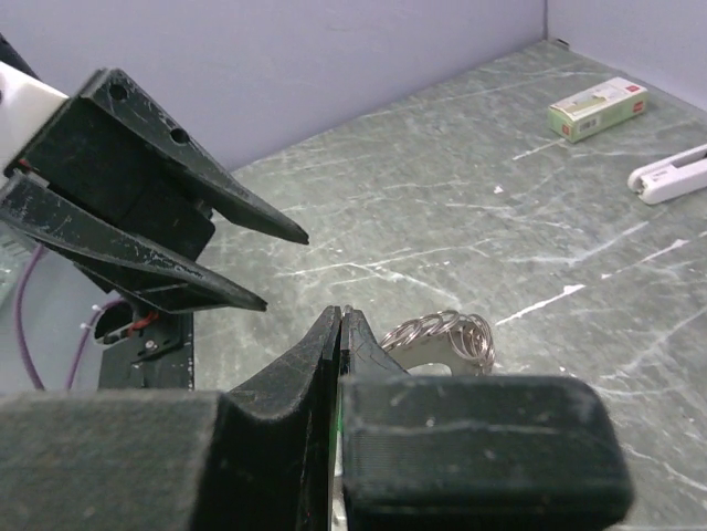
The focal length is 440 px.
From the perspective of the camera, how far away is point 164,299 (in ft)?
0.766

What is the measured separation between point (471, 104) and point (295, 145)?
315 mm

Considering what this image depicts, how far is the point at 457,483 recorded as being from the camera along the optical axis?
0.099 feet

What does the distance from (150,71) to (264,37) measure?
0.185m

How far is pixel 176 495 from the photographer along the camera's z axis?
0.030 m

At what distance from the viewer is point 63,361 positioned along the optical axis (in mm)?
574

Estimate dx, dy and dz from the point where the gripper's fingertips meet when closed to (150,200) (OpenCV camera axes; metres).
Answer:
(-0.112, -0.050, 0.087)

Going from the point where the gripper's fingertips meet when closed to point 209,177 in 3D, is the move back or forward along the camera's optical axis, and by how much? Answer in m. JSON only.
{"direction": "forward", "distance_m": 0.067}

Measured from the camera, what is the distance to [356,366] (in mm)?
91

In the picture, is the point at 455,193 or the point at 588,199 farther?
the point at 455,193

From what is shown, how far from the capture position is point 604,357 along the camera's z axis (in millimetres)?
386

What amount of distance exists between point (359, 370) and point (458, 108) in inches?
27.95

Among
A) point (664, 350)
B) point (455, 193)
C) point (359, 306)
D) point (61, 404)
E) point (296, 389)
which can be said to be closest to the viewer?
point (61, 404)

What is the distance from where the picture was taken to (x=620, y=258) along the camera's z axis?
449 mm

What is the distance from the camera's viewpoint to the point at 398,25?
0.737 m

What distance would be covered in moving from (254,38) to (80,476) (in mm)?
766

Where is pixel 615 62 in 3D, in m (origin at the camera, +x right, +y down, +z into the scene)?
(0.409, -0.321, 0.691)

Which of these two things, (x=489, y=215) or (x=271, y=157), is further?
(x=271, y=157)

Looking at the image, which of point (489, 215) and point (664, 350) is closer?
point (664, 350)

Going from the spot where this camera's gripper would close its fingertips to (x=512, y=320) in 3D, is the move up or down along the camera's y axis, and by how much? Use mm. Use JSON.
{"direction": "down", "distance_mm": 41}

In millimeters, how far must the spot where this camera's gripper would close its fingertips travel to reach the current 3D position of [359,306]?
356

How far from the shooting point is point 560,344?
406 mm

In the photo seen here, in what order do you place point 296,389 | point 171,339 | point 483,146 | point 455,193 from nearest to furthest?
point 296,389 → point 171,339 → point 455,193 → point 483,146

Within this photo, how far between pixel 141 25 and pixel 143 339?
1.483 ft

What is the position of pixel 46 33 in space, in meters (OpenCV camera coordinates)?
(-0.441, -0.320, 0.602)

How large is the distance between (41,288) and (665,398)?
85.4 cm

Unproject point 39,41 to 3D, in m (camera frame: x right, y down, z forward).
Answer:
(-0.454, -0.310, 0.605)
